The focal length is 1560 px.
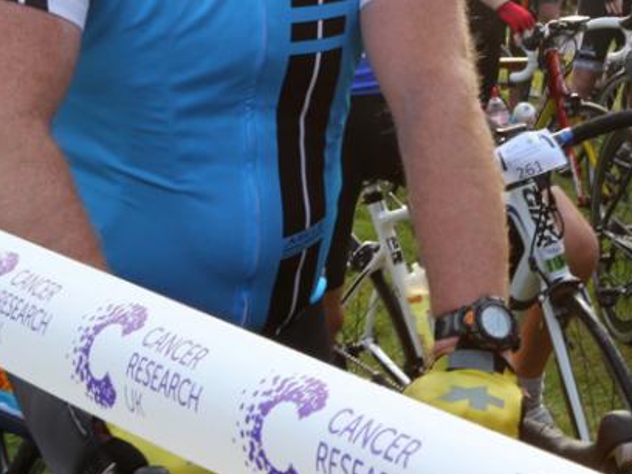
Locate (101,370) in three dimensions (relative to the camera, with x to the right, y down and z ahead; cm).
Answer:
(-21, 13, 160)

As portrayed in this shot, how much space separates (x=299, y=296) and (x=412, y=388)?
69cm

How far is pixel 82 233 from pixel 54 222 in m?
0.04

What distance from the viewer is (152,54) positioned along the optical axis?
7.51ft

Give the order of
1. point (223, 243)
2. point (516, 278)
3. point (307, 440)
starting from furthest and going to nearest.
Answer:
1. point (516, 278)
2. point (223, 243)
3. point (307, 440)

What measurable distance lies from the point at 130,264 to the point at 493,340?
0.66 meters

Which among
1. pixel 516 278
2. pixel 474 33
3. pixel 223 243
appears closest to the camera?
pixel 223 243

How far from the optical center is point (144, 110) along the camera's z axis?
2340 mm

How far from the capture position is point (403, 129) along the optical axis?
242 centimetres

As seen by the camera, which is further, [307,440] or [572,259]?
[572,259]

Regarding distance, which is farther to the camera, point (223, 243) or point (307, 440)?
point (223, 243)

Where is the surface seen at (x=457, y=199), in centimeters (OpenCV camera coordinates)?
(21, -6, 232)

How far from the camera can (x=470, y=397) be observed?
1909 mm

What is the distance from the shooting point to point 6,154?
212 centimetres

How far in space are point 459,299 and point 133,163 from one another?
543 mm

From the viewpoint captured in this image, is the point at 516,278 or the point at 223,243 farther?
the point at 516,278

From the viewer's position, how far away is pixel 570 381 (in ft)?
14.6

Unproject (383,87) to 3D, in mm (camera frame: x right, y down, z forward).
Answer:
(106, -235, 2445)

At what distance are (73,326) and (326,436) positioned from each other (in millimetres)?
404

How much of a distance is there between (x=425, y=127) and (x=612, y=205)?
4929 millimetres

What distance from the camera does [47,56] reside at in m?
2.16

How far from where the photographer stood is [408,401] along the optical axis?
130cm

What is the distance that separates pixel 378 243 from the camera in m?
5.02
